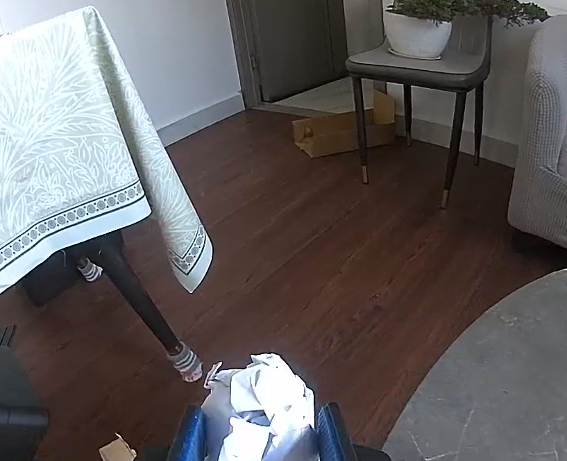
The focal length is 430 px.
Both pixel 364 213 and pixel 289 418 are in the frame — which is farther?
pixel 364 213

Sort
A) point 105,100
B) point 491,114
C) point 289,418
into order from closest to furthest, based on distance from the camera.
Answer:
point 289,418 → point 105,100 → point 491,114

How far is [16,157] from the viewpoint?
0.423 metres

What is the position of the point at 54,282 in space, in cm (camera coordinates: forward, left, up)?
(111.9, 67.2, -13.2)

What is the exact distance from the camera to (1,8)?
1245 mm

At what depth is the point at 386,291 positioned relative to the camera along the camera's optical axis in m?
1.010

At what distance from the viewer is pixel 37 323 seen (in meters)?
1.045

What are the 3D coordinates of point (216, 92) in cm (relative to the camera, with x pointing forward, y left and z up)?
(219.7, 34.5, 75.1)

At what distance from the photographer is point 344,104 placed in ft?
7.398

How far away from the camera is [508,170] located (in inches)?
58.81

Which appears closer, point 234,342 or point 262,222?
point 234,342

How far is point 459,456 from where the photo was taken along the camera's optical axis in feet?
0.531

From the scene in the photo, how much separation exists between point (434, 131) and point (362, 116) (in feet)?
1.590

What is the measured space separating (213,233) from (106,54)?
87.5 centimetres

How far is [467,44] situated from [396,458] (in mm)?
1462

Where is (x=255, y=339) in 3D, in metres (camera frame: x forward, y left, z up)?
(0.924, 0.063, -0.242)

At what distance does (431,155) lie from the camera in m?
1.633

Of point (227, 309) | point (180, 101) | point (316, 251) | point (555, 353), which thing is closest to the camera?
point (555, 353)

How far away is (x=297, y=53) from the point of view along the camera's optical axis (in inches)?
95.92

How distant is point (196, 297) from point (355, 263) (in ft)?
1.397

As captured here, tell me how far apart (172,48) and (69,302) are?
4.482 ft

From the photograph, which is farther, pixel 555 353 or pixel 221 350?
pixel 221 350

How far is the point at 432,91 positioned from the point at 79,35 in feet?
4.875
